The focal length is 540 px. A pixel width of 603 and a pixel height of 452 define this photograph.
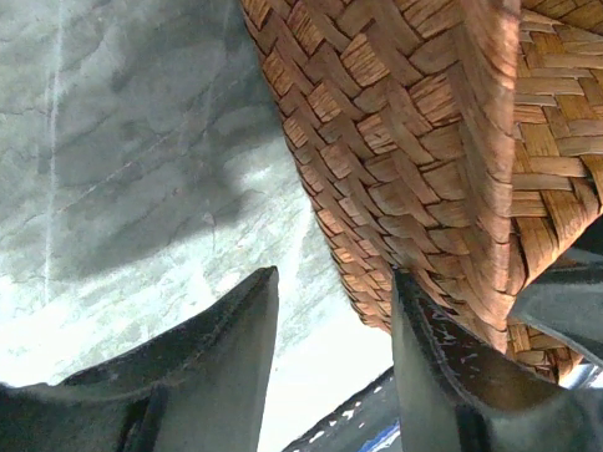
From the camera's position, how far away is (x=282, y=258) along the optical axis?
18.8cm

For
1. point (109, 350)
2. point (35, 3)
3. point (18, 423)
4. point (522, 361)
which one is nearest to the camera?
point (18, 423)

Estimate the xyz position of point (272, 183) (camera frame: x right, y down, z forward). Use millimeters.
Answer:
(-8, -13, 165)

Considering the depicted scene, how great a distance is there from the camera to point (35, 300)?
0.455 ft

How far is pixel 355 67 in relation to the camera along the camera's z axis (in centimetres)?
10.0

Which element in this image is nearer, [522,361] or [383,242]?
[383,242]

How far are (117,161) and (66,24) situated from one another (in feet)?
0.108

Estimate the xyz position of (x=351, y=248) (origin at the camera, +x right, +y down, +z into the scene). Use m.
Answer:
(0.015, 0.007, 0.158)

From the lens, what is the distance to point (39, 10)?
10.4cm

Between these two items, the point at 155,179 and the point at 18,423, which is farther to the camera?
the point at 155,179

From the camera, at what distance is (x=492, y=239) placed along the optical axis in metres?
0.094

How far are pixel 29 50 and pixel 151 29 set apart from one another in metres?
0.024

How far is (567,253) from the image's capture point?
0.181m

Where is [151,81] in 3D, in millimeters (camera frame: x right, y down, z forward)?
(-33, -33, 124)

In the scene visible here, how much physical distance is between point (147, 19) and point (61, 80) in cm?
2.2

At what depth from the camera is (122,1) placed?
11.1cm

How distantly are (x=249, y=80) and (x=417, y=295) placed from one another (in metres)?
0.069

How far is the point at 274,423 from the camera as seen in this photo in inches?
9.95

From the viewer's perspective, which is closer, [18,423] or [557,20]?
[18,423]

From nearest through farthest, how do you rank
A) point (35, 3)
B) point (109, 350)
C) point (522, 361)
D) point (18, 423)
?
1. point (18, 423)
2. point (35, 3)
3. point (109, 350)
4. point (522, 361)

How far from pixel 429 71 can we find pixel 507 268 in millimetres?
42

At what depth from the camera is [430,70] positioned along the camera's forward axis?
0.271 feet

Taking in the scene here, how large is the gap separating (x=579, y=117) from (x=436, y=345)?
0.076 m
